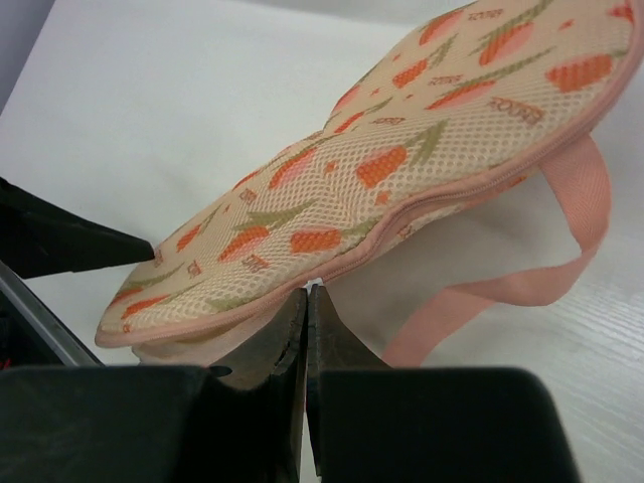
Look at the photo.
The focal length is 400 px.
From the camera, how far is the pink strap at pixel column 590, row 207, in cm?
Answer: It's 21.6 cm away.
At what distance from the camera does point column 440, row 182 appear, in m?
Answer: Its depth is about 0.148 m.
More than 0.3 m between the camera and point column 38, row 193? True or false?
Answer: true
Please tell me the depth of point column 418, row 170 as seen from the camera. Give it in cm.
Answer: About 15.3 cm from the camera.
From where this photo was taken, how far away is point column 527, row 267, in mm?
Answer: Maybe 220 mm.
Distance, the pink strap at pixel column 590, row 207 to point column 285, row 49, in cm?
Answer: Roughly 26.7 cm.
